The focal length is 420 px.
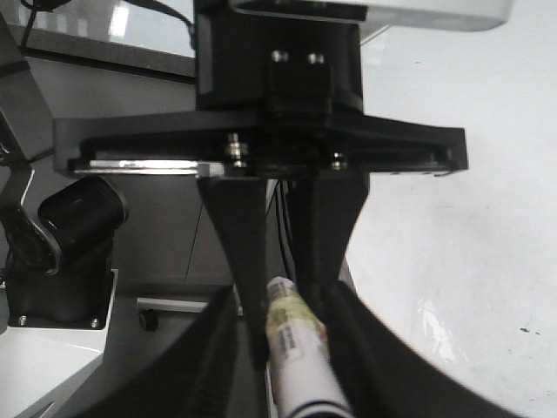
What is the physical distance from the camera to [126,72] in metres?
0.865

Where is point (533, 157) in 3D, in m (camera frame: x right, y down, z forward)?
(0.262, -0.044, 0.448)

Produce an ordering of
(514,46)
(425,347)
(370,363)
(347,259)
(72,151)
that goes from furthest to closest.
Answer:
(514,46), (347,259), (425,347), (72,151), (370,363)

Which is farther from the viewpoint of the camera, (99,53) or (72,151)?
(99,53)

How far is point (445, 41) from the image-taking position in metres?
0.667

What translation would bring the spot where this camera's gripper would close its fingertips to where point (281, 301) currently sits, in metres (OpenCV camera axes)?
(-0.001, 0.002, 0.024)

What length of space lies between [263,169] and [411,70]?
594 mm

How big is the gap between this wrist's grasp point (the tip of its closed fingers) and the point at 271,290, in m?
0.039

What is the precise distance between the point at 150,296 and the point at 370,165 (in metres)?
1.223

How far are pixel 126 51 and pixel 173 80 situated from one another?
101mm

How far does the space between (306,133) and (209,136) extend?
0.110 ft

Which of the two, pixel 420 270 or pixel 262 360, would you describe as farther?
pixel 420 270

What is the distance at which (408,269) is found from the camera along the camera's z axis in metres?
0.445

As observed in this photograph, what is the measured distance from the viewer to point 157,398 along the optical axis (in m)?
0.066

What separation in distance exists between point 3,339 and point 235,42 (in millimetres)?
431

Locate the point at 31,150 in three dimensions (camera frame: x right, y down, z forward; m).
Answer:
(-0.208, -0.041, 0.358)

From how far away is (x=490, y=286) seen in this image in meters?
0.388

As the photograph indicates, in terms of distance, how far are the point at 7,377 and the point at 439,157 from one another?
44.9 centimetres

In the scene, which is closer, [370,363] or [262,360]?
[370,363]

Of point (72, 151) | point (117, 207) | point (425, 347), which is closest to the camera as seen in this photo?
point (72, 151)

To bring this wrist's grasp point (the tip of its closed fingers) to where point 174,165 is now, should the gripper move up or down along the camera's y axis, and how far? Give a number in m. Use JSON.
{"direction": "up", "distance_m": 0.044}

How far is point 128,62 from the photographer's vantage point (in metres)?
0.853

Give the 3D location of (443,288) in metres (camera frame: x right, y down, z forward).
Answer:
(0.155, 0.085, 0.411)

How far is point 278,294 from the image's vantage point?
14.8 centimetres

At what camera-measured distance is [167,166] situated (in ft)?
0.505

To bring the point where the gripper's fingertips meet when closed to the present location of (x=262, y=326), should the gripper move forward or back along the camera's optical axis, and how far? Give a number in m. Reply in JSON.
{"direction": "forward", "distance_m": 0.026}

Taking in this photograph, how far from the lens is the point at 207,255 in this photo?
47.19 inches
